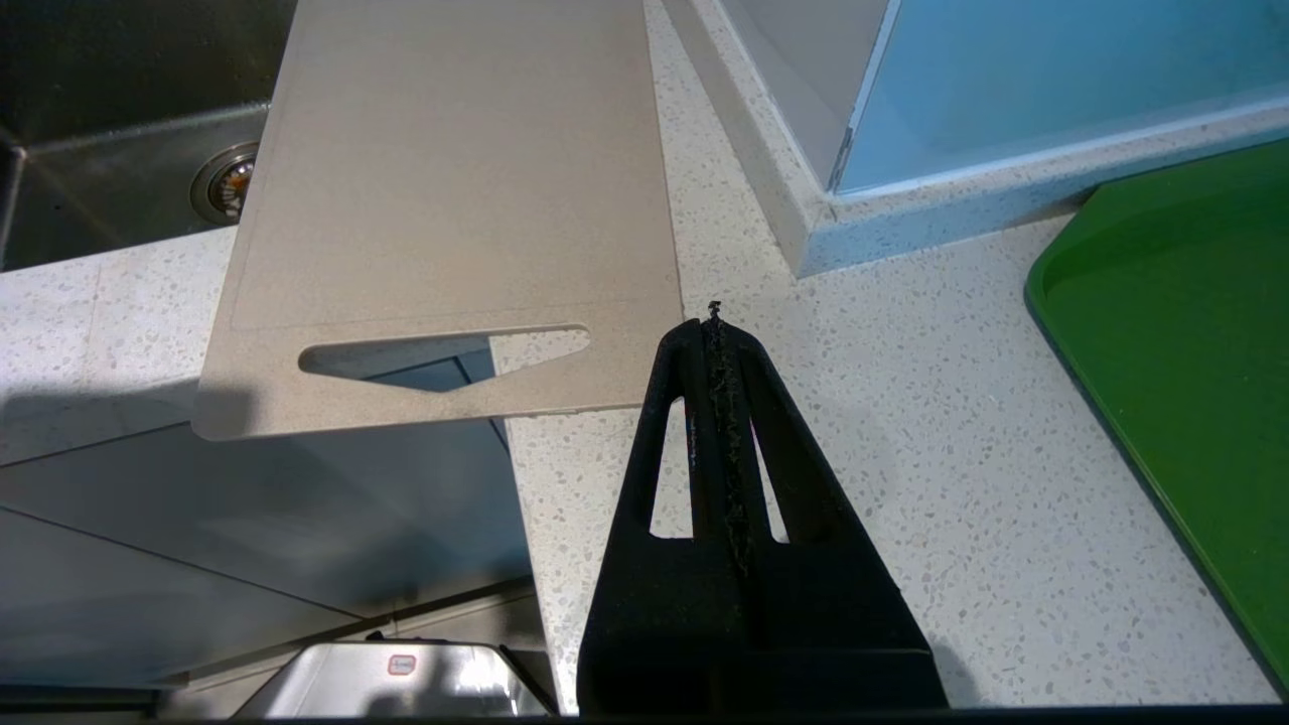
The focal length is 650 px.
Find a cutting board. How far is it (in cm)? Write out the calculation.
Pixel: (458, 214)
Opposite edges: (241, 221), (666, 187)
Span in pixels = √((666 − 241)² + (221 − 187)²) = 426 px
True span ≈ 24.5 cm
Distance from the camera = focal length × true span ÷ span in pixels = 650 × 24.5 ÷ 426 = 37.4 cm
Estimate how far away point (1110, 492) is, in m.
0.301
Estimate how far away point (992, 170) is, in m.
0.329
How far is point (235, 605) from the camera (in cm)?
71.2
